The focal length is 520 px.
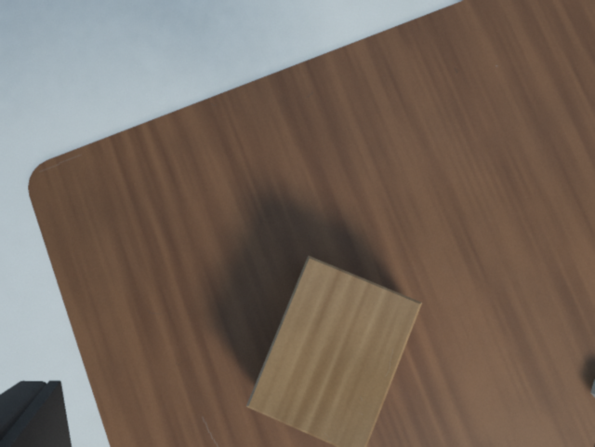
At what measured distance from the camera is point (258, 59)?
22.9cm

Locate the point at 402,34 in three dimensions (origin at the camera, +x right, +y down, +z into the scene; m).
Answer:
(0.045, -0.082, 0.227)

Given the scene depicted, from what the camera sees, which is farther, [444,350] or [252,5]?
[252,5]

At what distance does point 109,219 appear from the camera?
0.730ft

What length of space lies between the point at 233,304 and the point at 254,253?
0.074ft

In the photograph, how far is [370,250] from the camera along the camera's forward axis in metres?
0.22

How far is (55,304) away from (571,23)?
25.0 centimetres

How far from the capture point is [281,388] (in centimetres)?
18.2

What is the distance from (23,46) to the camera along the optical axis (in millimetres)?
234

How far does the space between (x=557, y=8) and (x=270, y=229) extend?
15.6 centimetres

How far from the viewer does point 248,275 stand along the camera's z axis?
21.8 cm

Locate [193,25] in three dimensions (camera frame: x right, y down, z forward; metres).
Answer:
(-0.046, -0.087, 0.232)

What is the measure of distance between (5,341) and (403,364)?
0.17 m

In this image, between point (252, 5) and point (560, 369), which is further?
point (252, 5)

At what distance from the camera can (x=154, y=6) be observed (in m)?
0.23

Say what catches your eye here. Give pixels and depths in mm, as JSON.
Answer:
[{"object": "block", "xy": [334, 355], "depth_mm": 183}]

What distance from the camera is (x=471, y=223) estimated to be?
0.22m

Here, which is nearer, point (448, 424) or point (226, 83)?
point (448, 424)
